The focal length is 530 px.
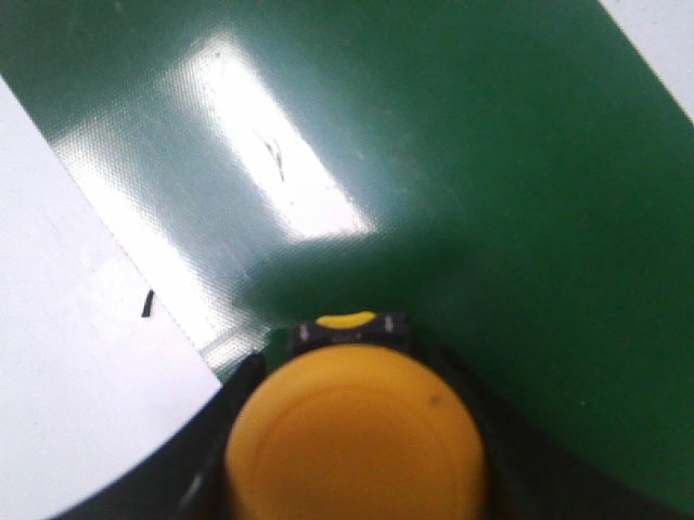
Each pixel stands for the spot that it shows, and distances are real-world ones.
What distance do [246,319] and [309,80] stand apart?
0.070m

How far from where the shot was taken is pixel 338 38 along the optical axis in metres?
0.152

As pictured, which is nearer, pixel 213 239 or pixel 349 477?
pixel 349 477

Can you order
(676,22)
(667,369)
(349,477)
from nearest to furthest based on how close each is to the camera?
1. (349,477)
2. (667,369)
3. (676,22)

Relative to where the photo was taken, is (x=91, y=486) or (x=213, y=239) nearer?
(x=213, y=239)

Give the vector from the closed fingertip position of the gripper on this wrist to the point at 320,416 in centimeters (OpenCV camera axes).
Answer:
(-0.6, -0.7, -3.6)

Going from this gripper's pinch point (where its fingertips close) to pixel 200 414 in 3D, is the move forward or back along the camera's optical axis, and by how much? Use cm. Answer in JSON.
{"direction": "back", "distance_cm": 2.8}

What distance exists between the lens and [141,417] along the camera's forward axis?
0.224 meters

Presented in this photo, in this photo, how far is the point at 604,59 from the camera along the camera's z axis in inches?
5.85

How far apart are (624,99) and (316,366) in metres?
0.119

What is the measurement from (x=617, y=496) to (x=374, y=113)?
11.3cm

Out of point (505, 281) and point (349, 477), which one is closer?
point (349, 477)

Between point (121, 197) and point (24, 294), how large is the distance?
11.2cm

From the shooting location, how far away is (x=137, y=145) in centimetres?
15.3

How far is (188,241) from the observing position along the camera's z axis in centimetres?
15.1

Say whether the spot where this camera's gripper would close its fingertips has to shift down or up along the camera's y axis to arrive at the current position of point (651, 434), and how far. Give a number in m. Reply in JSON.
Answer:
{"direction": "down", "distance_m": 0.019}

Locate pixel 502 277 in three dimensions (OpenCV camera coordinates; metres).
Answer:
(0.044, 0.008, 0.149)

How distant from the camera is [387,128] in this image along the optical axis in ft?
0.495

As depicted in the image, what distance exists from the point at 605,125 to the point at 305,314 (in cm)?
9.8

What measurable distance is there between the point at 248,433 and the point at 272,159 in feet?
0.291

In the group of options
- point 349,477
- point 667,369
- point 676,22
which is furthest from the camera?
point 676,22

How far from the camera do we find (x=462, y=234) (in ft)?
0.490

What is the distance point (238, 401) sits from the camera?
0.091 metres

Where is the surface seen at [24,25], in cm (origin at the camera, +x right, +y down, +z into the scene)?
(-9.3, -6.5, 15.7)

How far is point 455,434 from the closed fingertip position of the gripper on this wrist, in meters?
0.039

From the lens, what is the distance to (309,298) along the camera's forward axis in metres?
0.150

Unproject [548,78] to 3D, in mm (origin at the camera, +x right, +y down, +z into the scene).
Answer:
(57, -47, 149)
